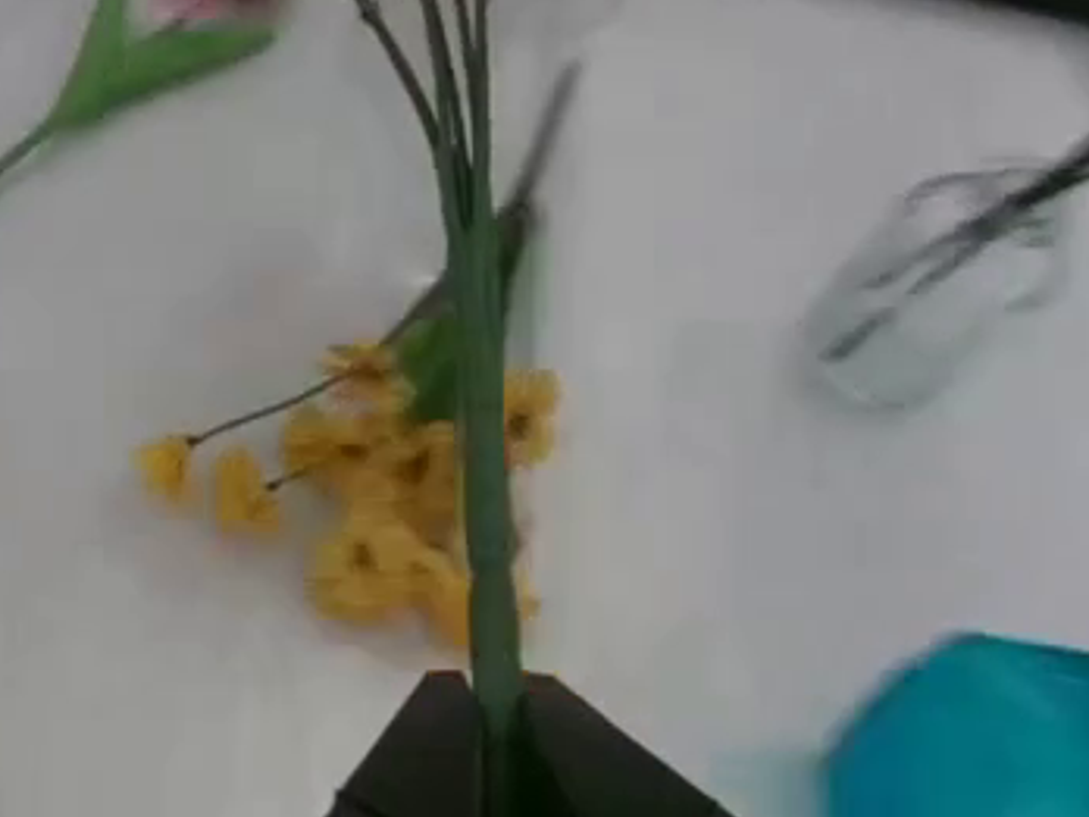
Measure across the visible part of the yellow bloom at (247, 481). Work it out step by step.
Actual size ≈ 2.6 cm
Edges: (247, 452), (247, 533)
Apparent size = 533 - 452 = 81 px
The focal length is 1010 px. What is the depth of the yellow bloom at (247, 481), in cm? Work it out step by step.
Distance = focal length * actual size / apparent size = 1010 * 2.6 / 81 = 32.4 cm
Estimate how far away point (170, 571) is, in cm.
33.6
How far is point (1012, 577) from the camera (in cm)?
38.6
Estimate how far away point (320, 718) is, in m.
0.324
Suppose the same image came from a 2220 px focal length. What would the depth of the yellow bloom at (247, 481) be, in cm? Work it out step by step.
Distance = focal length * actual size / apparent size = 2220 * 2.6 / 81 = 71.3 cm
